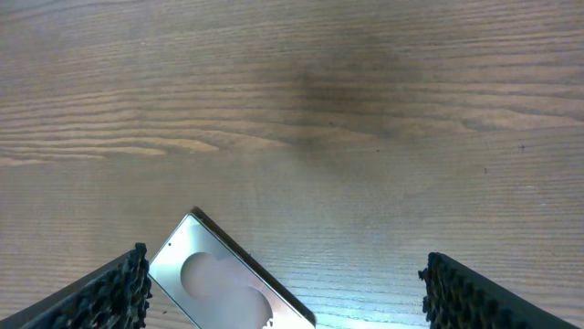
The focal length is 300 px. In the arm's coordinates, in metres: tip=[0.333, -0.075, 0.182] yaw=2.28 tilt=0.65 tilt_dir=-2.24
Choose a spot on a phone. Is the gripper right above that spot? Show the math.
Phone: pixel (224, 283)
Spot straight below the gripper: (322, 236)
Offset right in the image ≈ -0.094 m
Offset up in the image ≈ -0.045 m
Image right, in the arm's axes = (cos(yaw), sin(yaw)) = (cos(2.28), sin(2.28)) = (-0.651, 0.759)
Image up, in the arm's axes = (-sin(yaw), cos(yaw)) = (-0.759, -0.651)
Move = offset right × image right + offset up × image up = -0.094 × (-0.651, 0.759) + (-0.045) × (-0.759, -0.651) = (0.095, -0.042) m
New position = tip + move = (0.333, -0.075) + (0.095, -0.042) = (0.428, -0.117) m
Length of the move = √(0.095² + (-0.042)²) = 0.104 m
Lined up (within 0.02 m)? 0.104 ≥ 0.02, so no
